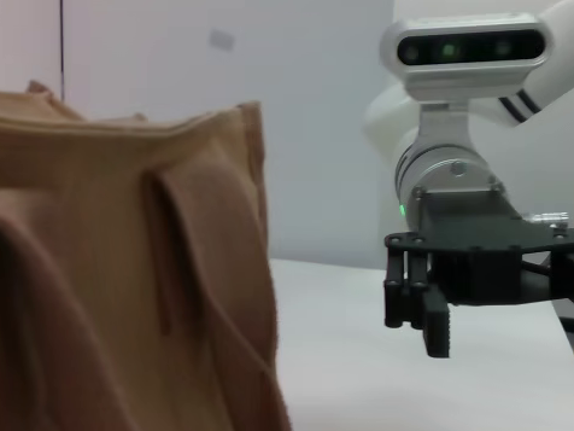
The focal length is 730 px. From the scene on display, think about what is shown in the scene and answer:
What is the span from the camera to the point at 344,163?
90.3cm

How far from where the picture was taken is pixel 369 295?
82.2cm

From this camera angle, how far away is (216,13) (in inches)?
34.87

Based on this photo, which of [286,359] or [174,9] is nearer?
[286,359]

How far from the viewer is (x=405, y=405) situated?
1.920 feet

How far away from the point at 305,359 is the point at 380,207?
1.005 ft

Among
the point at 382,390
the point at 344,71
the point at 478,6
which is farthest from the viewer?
the point at 478,6

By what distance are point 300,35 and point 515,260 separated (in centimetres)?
56.2

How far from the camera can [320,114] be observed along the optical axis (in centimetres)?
89.5

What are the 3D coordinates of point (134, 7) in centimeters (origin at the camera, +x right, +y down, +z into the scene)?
(-18.4, -25.1, 89.6)

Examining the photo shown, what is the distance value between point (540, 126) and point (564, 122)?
0.07 meters

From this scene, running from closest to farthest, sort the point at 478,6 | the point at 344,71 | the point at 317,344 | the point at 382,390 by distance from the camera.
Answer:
the point at 382,390 → the point at 317,344 → the point at 344,71 → the point at 478,6

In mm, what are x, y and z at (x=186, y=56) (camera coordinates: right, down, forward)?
(-123, -195, 904)

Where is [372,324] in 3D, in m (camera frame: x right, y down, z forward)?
(0.086, 0.110, 0.740)

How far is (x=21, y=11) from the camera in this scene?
810mm

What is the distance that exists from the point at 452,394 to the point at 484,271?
0.843 ft

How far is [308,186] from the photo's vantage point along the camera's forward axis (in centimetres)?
91.8

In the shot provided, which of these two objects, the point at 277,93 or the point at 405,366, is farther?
the point at 277,93

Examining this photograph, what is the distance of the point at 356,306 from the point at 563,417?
26.2 centimetres

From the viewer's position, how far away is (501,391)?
0.61 meters

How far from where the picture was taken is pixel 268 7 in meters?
0.88

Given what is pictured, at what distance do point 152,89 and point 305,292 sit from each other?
324 mm

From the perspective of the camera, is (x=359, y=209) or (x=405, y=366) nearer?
(x=405, y=366)
